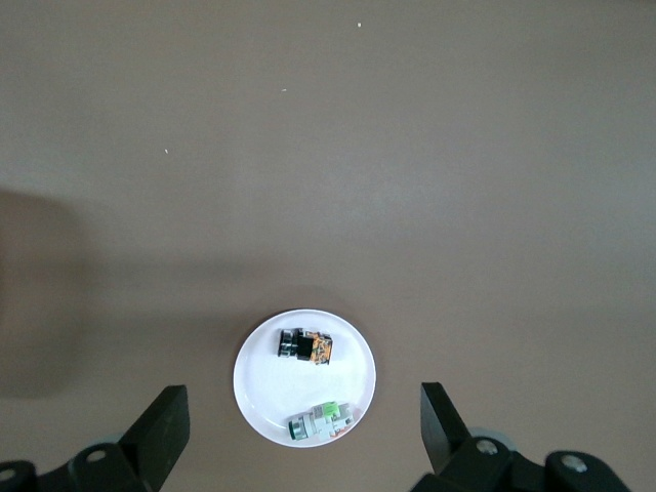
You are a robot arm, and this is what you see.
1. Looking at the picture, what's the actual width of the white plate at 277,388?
0.185 m
